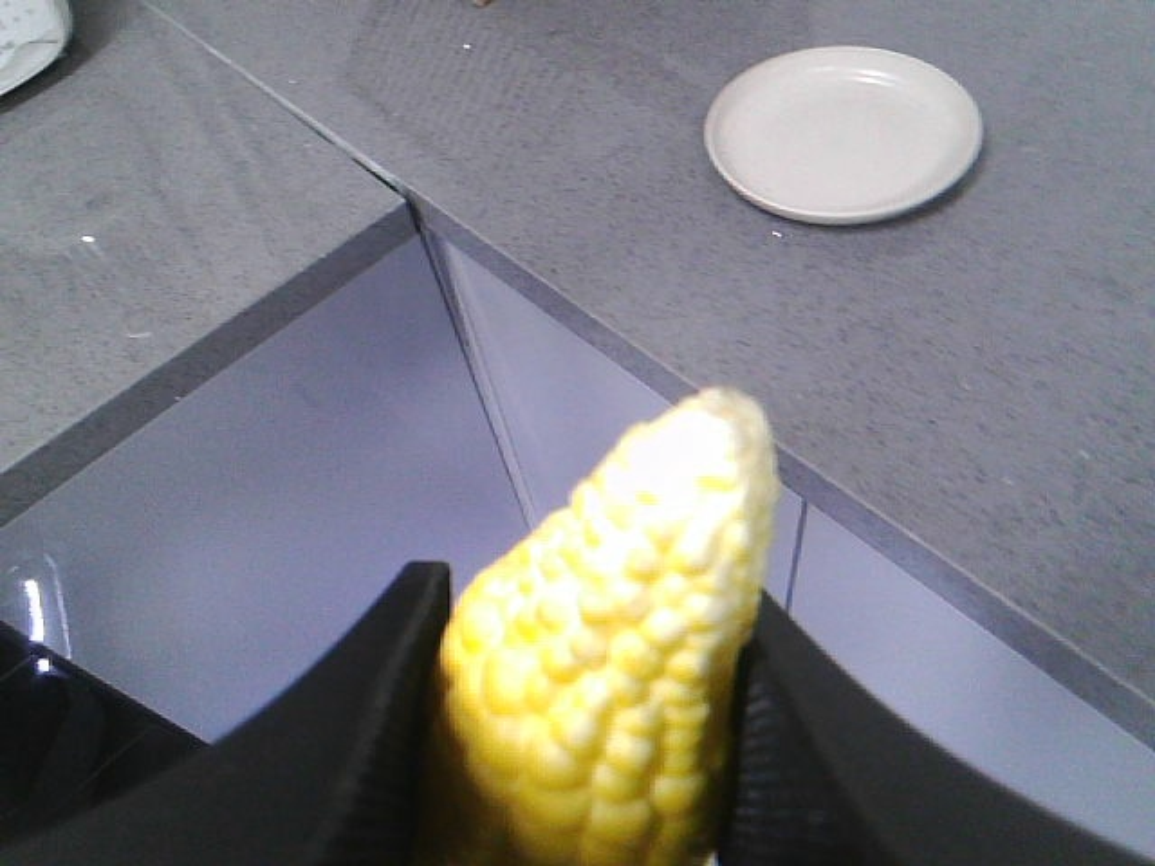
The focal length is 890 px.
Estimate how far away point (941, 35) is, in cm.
75.3
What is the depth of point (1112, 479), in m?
0.511
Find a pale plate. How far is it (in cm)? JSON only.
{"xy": [840, 134], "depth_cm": 68.6}
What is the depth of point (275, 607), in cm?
94.6
